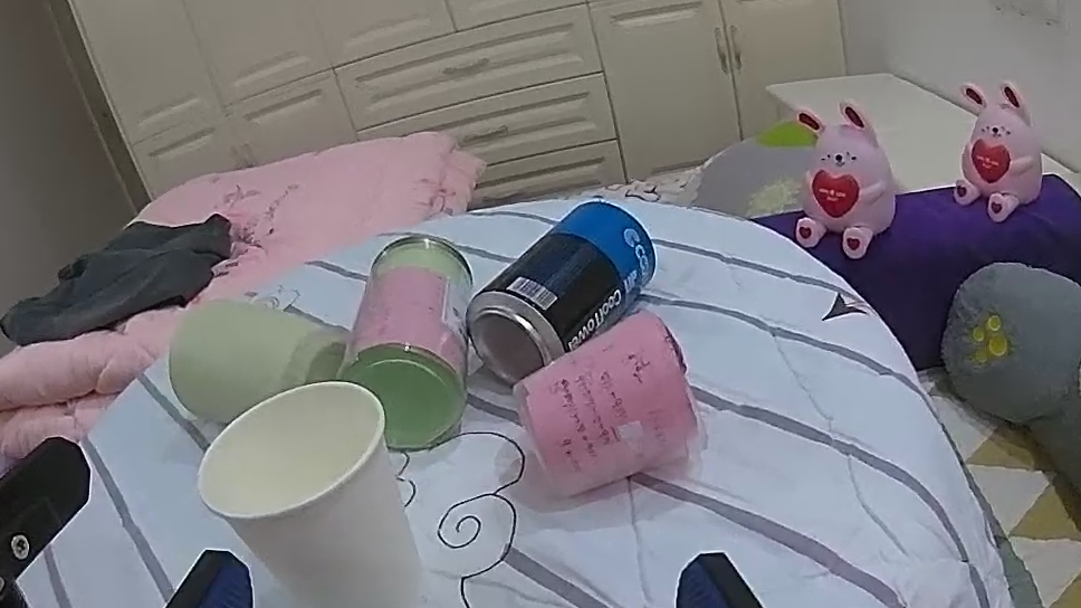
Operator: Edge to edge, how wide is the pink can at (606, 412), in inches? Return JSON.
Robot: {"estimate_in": 2.7}
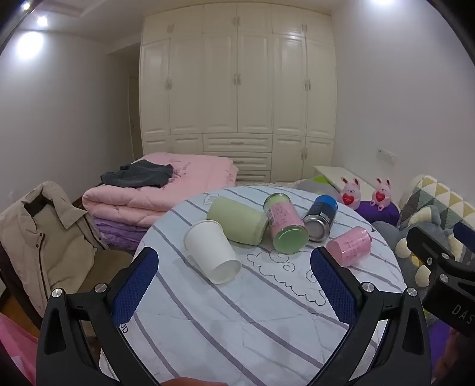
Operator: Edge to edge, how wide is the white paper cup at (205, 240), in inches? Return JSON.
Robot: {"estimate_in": 2.3}
